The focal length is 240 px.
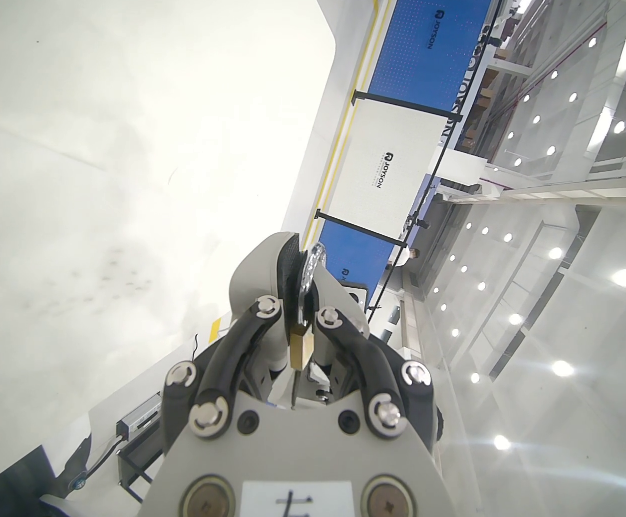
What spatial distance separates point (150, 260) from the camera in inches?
10.73

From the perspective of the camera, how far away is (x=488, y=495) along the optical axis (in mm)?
6443

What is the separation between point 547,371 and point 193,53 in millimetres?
10103

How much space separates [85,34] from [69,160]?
87 mm

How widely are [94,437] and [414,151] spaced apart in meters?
3.451

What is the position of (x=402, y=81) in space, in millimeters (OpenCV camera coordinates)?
(968, -1910, 2503)

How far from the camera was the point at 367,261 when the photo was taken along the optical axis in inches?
124.37

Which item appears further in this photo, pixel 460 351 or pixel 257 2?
pixel 460 351

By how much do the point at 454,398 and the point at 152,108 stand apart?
1151.1 cm

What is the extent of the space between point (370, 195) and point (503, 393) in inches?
348.81

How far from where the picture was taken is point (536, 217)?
26.002 feet

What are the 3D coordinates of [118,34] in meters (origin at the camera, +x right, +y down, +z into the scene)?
(-0.144, -0.166, 0.153)

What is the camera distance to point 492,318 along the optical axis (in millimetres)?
8507

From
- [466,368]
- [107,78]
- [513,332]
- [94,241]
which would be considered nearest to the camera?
[107,78]

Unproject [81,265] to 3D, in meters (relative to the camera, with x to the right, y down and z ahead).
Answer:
(-0.211, 0.007, 0.201)

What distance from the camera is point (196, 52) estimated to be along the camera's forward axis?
215 mm

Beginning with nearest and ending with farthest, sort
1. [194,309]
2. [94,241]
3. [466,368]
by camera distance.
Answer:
[94,241]
[194,309]
[466,368]

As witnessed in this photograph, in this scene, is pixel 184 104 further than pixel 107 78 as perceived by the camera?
Yes

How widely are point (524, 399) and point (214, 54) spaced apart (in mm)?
10313

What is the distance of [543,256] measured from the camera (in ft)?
25.226

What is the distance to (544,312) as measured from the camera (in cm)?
735.3

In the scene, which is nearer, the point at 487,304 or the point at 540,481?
the point at 540,481

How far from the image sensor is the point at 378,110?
268.1 centimetres
